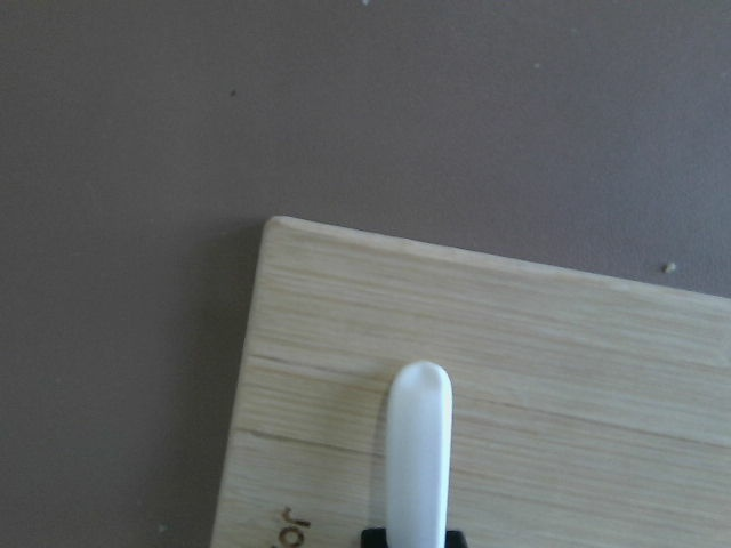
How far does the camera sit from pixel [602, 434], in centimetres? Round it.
Approx. 15 cm.
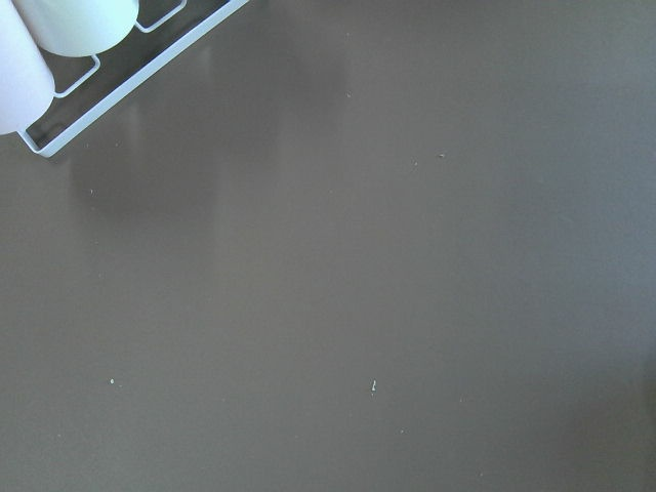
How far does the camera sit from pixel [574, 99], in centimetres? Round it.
Approx. 39 cm.
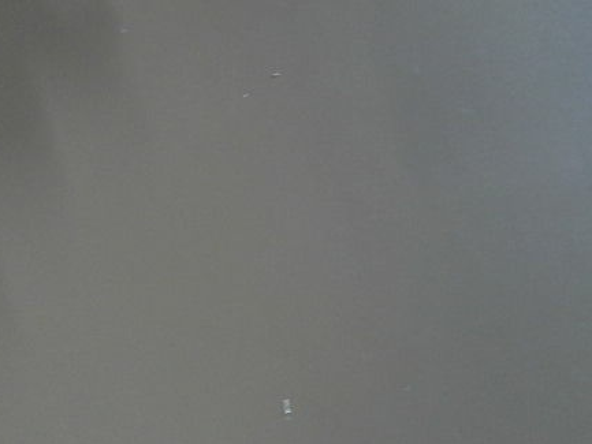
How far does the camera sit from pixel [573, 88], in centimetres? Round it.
Approx. 39 cm.
